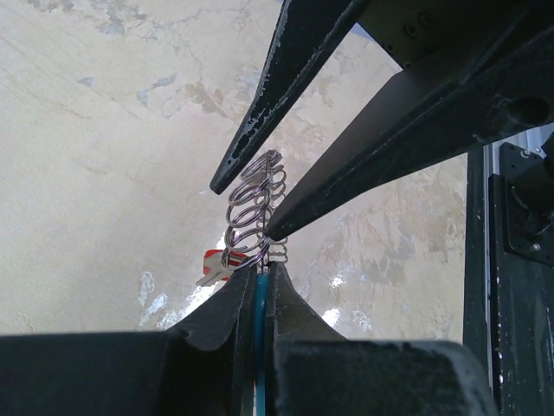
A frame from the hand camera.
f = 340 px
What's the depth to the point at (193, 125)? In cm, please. 42.3
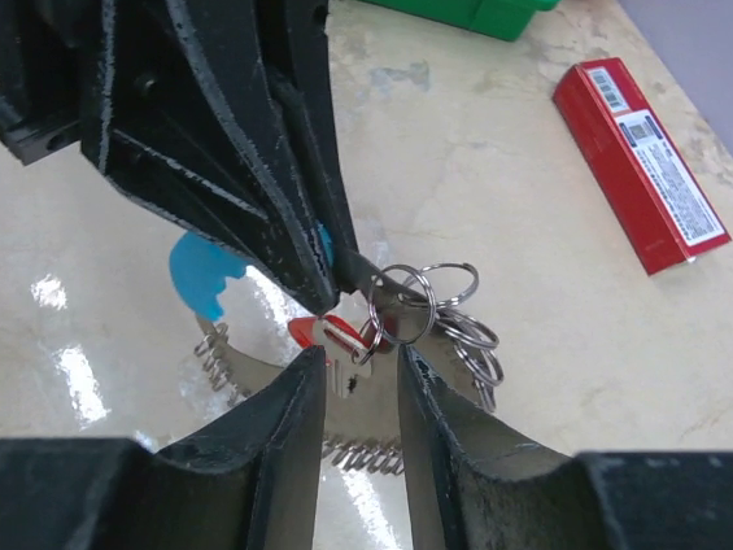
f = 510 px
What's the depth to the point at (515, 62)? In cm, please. 47.8
